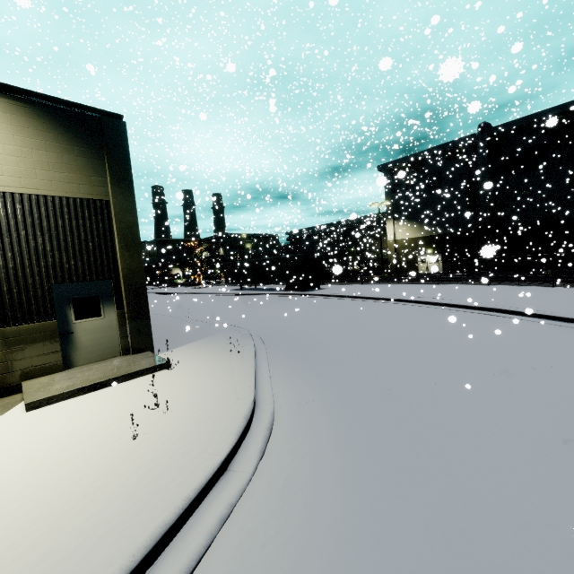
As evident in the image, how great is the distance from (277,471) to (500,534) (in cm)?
263

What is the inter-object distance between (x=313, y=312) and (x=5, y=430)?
1356 centimetres

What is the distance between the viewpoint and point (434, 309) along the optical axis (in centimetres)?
1477

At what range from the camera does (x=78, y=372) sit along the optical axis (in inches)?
316

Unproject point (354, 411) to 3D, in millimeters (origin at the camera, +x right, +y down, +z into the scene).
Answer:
(1325, 2431, 5617)

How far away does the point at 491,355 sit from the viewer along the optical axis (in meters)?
7.90

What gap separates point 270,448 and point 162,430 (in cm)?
193

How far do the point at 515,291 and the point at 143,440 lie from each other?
775 inches

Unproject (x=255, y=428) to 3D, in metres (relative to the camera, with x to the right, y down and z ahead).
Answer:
(-0.57, 2.54, 5.16)

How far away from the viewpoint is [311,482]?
152 inches

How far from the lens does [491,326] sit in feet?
35.2

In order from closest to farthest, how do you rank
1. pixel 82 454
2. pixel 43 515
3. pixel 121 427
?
pixel 43 515 → pixel 82 454 → pixel 121 427

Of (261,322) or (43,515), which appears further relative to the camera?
(261,322)

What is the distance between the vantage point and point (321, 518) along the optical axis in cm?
333

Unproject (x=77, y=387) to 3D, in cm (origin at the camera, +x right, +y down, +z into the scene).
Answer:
(-501, 241, 686)

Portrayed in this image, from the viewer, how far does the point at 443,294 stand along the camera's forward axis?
17.9 meters

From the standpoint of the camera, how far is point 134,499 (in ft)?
11.5

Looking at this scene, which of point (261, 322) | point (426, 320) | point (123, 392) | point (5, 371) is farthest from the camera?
point (261, 322)

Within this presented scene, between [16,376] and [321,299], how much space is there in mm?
18385

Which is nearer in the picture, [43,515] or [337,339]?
[43,515]

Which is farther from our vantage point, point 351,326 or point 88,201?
point 351,326

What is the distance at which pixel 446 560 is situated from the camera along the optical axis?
9.07 ft

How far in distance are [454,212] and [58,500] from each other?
4152 centimetres
